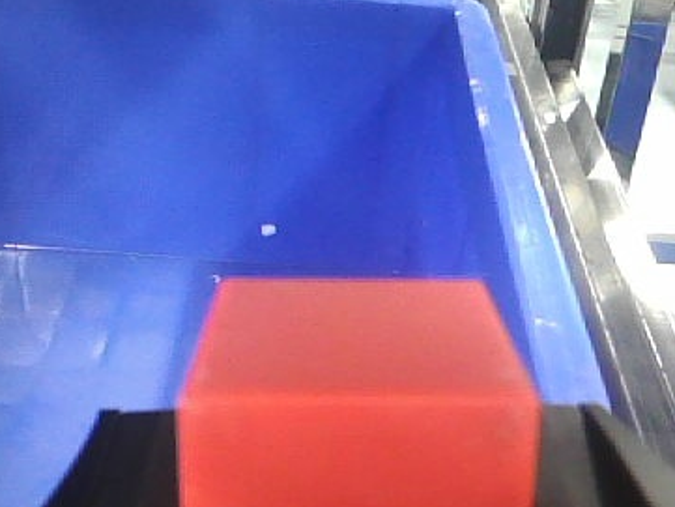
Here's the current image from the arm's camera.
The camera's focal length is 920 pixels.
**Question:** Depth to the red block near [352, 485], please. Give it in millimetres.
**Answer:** 86mm, roughly.

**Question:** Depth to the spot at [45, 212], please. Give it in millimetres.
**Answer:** 523mm, roughly.

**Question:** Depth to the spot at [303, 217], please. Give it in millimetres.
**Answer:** 524mm, roughly.

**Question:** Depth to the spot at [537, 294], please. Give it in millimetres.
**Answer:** 280mm, roughly.

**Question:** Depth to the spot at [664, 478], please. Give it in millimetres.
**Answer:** 91mm, roughly.

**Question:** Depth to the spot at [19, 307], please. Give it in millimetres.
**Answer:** 498mm, roughly.

